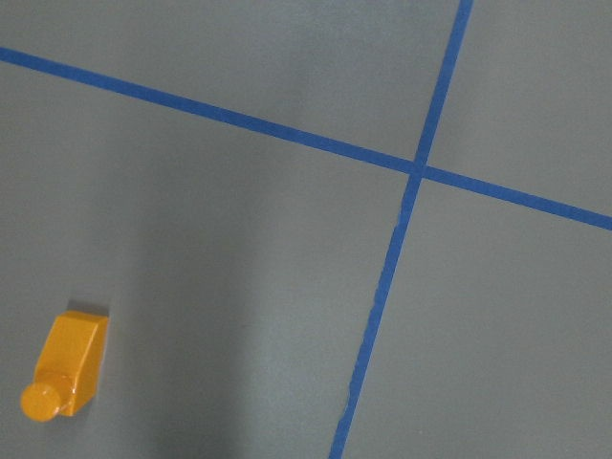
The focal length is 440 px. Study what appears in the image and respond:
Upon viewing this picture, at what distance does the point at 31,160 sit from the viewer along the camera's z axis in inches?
13.12

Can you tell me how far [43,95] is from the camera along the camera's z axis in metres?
0.331

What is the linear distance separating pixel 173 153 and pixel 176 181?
2.1cm

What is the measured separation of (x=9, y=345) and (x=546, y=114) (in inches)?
17.87

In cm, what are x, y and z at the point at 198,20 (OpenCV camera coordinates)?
(-8.2, -15.6, 33.2)

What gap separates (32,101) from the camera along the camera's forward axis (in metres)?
0.331

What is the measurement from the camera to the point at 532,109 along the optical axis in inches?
13.50

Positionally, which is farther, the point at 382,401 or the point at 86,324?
the point at 382,401

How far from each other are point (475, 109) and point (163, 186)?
0.248 metres

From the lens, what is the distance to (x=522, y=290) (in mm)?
351

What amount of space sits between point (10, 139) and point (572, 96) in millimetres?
432

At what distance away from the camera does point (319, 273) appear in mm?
345

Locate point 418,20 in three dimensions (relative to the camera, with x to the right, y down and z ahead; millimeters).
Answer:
(85, -158, 336)

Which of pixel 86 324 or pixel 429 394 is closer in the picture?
pixel 86 324

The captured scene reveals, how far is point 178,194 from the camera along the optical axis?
1.110 ft

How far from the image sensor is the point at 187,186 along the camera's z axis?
33.8cm

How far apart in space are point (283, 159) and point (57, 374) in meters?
0.222

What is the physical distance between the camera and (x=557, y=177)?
347 mm

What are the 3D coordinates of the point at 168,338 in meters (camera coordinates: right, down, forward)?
(-0.108, 0.086, 0.344)

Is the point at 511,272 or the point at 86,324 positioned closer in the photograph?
the point at 86,324

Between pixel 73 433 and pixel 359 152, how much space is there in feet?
1.029
